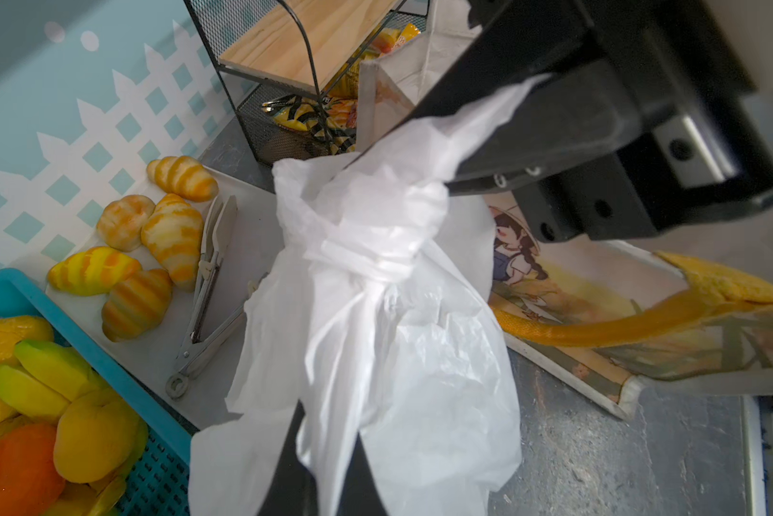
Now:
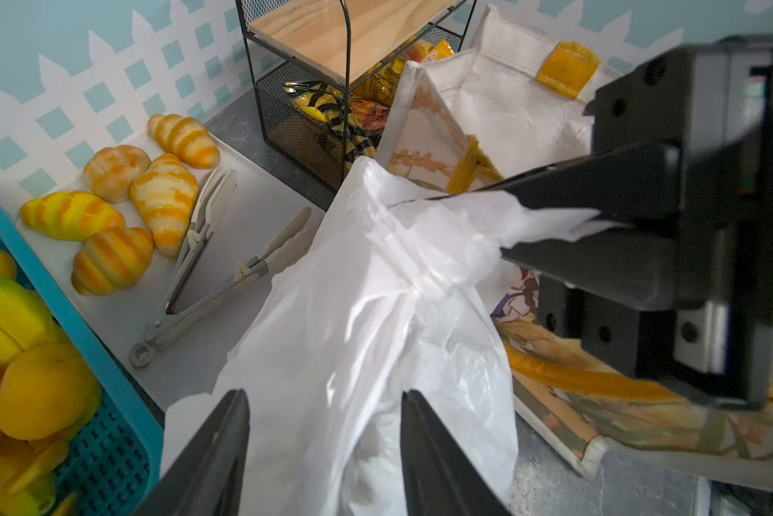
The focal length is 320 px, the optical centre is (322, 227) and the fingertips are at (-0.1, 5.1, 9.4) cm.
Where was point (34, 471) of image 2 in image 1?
[98, 508]
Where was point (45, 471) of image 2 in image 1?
[107, 507]
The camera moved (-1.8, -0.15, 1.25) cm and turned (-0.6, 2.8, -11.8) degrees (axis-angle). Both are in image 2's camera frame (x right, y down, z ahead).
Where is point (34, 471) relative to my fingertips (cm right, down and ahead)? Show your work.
Same point in image 1: (98, 508)
Lens distortion: small, but non-square pixels can throw off triangulation
Estimated depth ≈ 22.7 cm
Right of the camera ≈ -20.5 cm
Down from the camera ≈ 16.2 cm
Offset = (right, down, depth) - fingertips = (-20.5, 16.2, 22.7) - (-0.1, 5.1, 9.4) = (-20.4, 11.1, 13.3) cm
Would the fingertips close on that exact spot? no
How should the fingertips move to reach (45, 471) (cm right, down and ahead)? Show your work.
Same point in image 1: (107, 507)
Lens distortion: small, but non-square pixels can throw off triangulation
Estimated depth ≈ 23.2 cm
Right of the camera ≈ -20.2 cm
Down from the camera ≈ 16.5 cm
Offset = (right, down, depth) - fingertips = (-20.2, 16.5, 23.2) - (-0.1, 5.1, 9.4) = (-20.1, 11.4, 13.8) cm
Would the fingertips close on that exact spot? no
